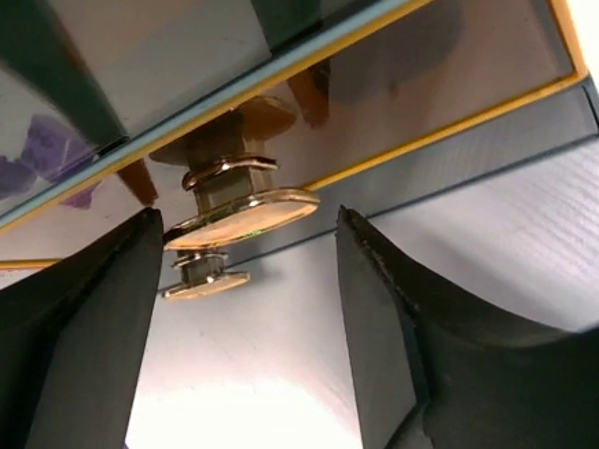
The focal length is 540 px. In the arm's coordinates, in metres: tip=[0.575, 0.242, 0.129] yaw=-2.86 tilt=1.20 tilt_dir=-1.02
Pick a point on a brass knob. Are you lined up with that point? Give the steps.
Brass knob: pixel (241, 210)
Spot straight below the gripper: (249, 220)
Gap right in the picture ≈ 0.014 m
Gap up in the picture ≈ -0.001 m
Picture right, in the arm's axes = (cos(yaw), sin(yaw)) = (cos(-2.86), sin(-2.86)) = (-0.961, -0.278)
Picture up, in the arm's axes = (-sin(yaw), cos(yaw)) = (0.278, -0.961)
Move = gap right × picture right + gap up × picture up = 0.014 × (-0.961, -0.278) + (-0.001) × (0.278, -0.961) = (-0.014, -0.003) m
New position = tip + move = (0.575, 0.242) + (-0.014, -0.003) = (0.561, 0.239) m
Distance to move = √((-0.014)² + (-0.003)²) = 0.014 m
Lined up (within 0.02 m)? 0.014 < 0.02, so yes
